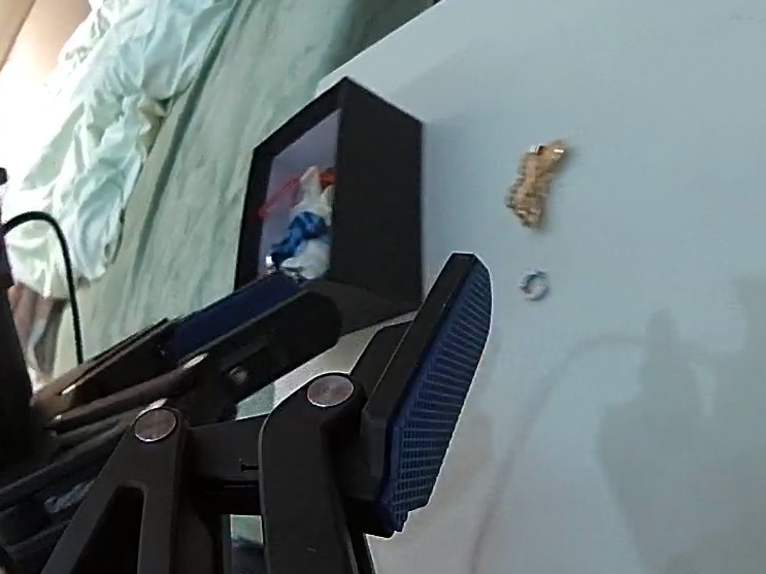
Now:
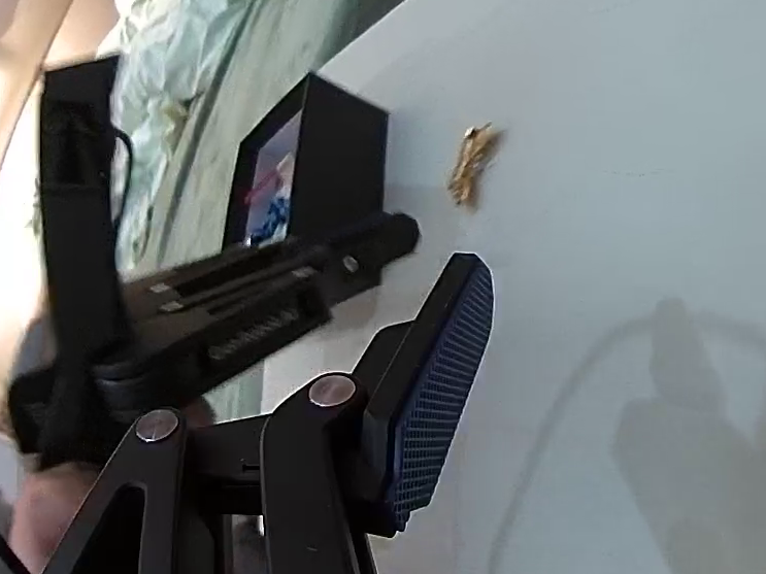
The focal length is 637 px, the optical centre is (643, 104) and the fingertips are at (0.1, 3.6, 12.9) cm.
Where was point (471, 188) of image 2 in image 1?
[540, 208]
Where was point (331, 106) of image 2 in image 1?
[369, 114]
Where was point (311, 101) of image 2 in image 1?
[349, 108]
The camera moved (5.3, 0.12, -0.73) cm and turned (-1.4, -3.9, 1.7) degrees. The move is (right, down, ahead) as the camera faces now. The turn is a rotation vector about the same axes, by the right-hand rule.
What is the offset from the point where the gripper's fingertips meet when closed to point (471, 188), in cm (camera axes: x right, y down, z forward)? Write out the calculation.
Match in image 1: (540, 208)
Lens distortion: small
Without the rotation = (540, 208) rotated by (1.4, 3.9, -1.7) degrees = (587, 194)
Shift in x = 587 - 471 = 116 px
Pixels from centre = 587 - 643 = -56 px
Depth = (focal length · move right - pixels from centre · move ahead) / shift = (637 · 5.3 - (-56) · (-0.73)) / 116 = (3376.1 - 40.88) / 116 = 3335.22 / 116 = 28.8 cm
Right of the camera ≈ -8.0 cm
Down from the camera ≈ 3.9 cm
Offset = (right, down, depth) - fingertips = (-8.0, 3.9, 28.8) - (0.1, 3.6, 12.9) = (-8.1, 0.3, 15.9) cm
Between the fingers? no
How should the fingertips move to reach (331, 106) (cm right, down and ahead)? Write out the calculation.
Match in image 1: (369, 114)
Lens distortion: too large to triangulate
Depth by eye ≈ 32.9 cm
Right of the camera ≈ -17.6 cm
Down from the camera ≈ 0.1 cm
Offset = (right, down, depth) - fingertips = (-17.6, 0.1, 32.9) - (0.1, 3.6, 12.9) = (-17.7, -3.5, 20.0) cm
Between the fingers? no
